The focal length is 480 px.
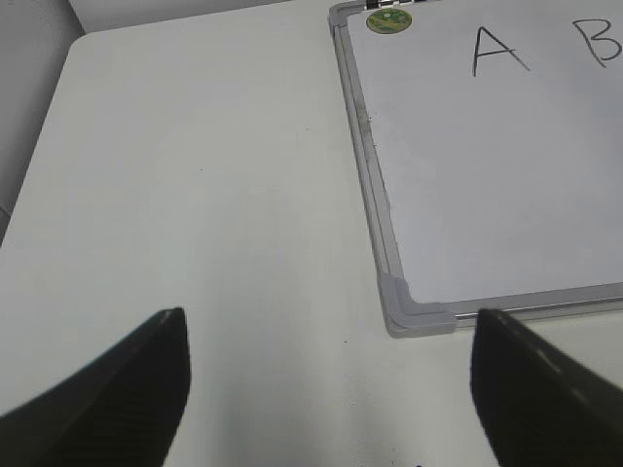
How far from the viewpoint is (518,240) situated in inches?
15.17

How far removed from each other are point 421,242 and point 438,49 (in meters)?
0.270

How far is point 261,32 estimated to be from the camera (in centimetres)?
62.7

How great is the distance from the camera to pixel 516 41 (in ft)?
1.775

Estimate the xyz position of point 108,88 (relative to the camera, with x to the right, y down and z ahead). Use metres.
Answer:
(-0.248, -0.158, 0.589)

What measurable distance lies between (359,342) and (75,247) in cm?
27.4

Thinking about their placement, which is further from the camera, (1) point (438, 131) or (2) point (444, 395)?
(1) point (438, 131)

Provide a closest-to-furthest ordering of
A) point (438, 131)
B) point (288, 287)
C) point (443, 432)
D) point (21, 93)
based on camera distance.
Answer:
1. point (443, 432)
2. point (288, 287)
3. point (438, 131)
4. point (21, 93)

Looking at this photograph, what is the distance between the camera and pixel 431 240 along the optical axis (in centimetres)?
39.4

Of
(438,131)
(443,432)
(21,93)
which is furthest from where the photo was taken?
(21,93)

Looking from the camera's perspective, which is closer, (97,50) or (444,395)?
(444,395)

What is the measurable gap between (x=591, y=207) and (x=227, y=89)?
39.4 cm

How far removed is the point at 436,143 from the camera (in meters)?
0.461

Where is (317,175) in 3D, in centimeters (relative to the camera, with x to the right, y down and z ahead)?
(0.6, -4.1, 46.2)

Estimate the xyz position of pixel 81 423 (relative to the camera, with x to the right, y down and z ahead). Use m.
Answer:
(-0.034, 0.031, 0.072)

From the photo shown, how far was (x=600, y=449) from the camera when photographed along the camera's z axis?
0.223ft

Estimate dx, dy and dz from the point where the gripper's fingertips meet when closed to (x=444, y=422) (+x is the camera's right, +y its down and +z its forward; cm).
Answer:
(8.4, 9.9, 19.5)

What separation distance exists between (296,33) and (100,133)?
270 millimetres

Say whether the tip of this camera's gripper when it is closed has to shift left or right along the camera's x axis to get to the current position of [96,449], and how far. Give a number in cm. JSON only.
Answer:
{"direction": "left", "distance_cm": 3.6}

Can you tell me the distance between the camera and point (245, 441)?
0.322 meters

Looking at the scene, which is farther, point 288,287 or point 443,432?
point 288,287

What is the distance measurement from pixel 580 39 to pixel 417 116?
21.4 cm

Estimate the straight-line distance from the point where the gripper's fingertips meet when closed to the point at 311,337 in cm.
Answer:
24.8

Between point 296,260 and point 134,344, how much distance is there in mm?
309

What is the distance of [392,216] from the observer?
0.414 meters

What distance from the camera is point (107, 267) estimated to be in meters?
0.423

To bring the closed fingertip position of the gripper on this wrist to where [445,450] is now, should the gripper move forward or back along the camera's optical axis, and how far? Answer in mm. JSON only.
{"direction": "forward", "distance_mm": 185}
